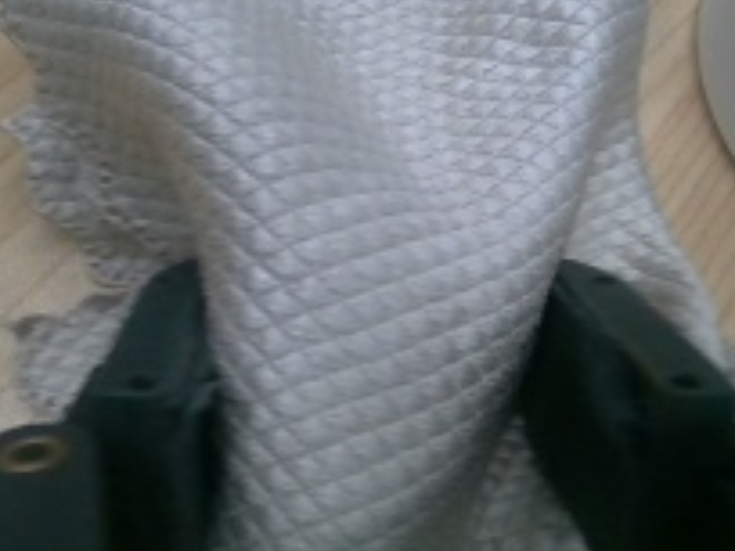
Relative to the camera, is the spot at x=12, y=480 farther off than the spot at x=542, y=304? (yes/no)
No.
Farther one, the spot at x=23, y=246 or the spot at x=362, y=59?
The spot at x=23, y=246.
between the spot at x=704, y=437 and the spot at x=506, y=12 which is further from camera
The spot at x=506, y=12.
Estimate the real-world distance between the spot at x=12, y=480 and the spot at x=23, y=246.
6.3 cm.
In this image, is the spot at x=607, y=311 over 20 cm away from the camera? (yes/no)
No.
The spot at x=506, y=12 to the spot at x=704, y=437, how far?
5.3 cm.
